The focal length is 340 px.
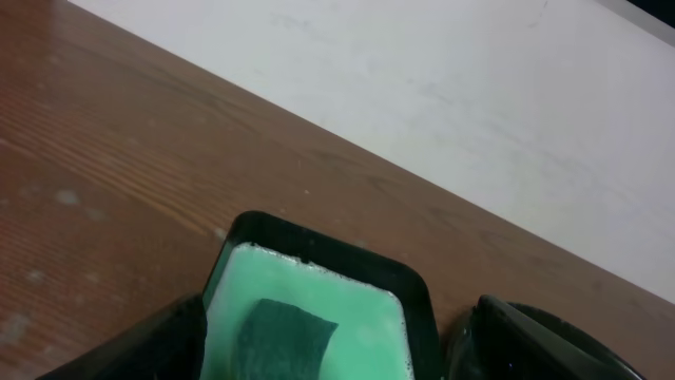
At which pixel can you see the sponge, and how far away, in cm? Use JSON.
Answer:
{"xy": [286, 333], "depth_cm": 23.7}

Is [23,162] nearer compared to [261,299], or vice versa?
[261,299]

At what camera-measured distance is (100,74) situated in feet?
1.427

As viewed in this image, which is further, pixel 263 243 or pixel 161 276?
pixel 263 243

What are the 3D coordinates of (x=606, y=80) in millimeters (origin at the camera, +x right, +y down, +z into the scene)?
(406, -166, 515)

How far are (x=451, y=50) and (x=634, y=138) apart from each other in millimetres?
333

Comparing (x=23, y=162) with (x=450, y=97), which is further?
(x=450, y=97)

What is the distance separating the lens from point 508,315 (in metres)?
0.078

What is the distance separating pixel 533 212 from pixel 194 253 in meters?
0.591

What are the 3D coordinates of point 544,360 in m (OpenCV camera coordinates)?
(0.038, 0.032, 0.064)

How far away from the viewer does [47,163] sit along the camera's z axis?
0.293 m

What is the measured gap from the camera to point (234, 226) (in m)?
0.289

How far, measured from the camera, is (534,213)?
63.2 cm

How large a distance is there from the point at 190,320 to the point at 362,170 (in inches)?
18.51

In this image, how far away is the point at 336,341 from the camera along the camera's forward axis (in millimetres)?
273

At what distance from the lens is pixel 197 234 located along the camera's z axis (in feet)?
0.999

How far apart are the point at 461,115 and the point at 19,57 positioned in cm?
59.6

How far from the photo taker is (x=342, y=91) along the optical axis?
1.882 ft
